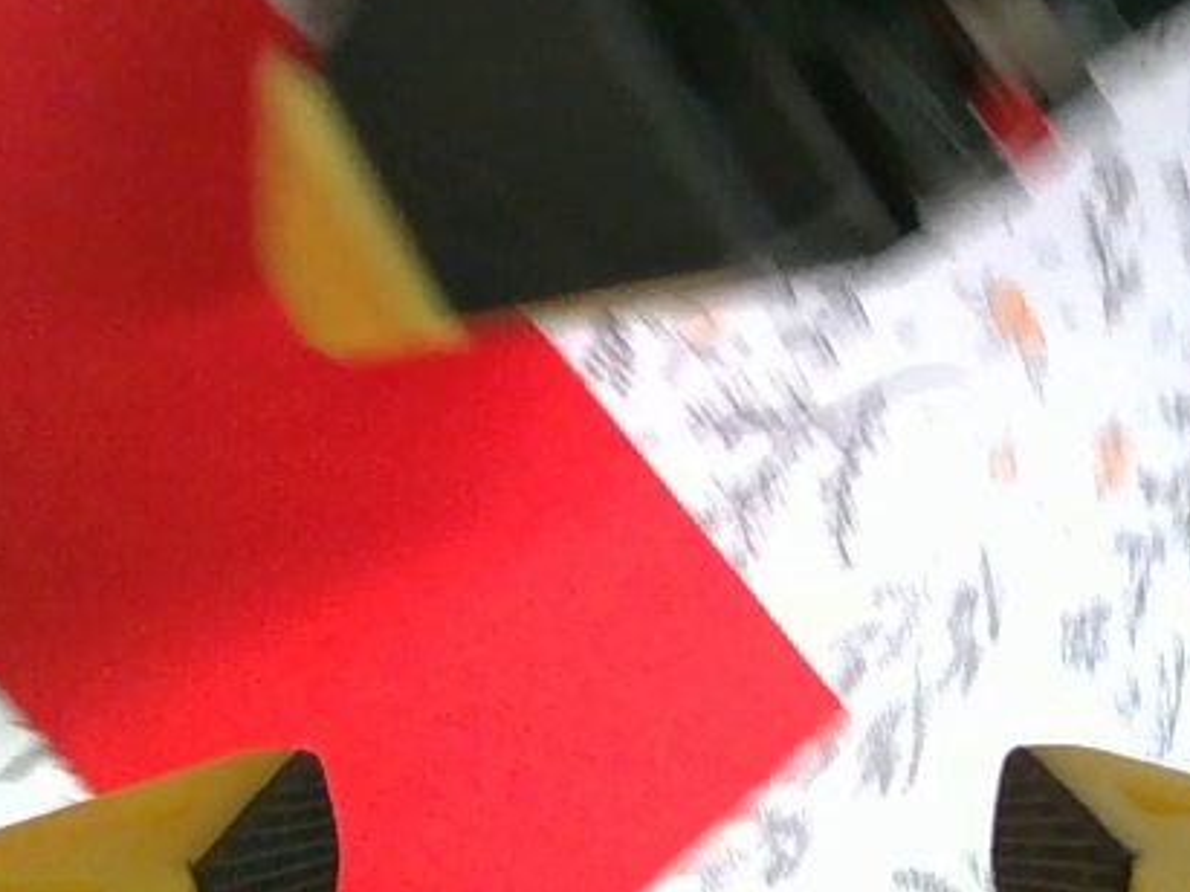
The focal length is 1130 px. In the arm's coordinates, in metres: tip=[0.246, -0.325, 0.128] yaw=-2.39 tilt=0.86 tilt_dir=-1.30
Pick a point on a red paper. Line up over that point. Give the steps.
Red paper: pixel (209, 543)
Spot straight below the gripper: (356, 763)
Offset right in the image ~ -0.026 m
Offset up in the image ~ 0.034 m
Image right, in the arm's axes = (cos(yaw), sin(yaw)) = (cos(-2.39), sin(-2.39)) = (-0.731, -0.683)
Image up, in the arm's axes = (-sin(yaw), cos(yaw)) = (0.683, -0.731)
Move = offset right * image right + offset up * image up = -0.026 * (-0.731, -0.683) + 0.034 * (0.683, -0.731) = (0.042, -0.007) m
Target = tip + move = (0.246, -0.325) + (0.042, -0.007) = (0.288, -0.332) m
Length of the move = sqrt(0.042**2 + (-0.007)**2) = 0.043 m
Already lined up (within 0.02 m)? 0.043 >= 0.02, so no
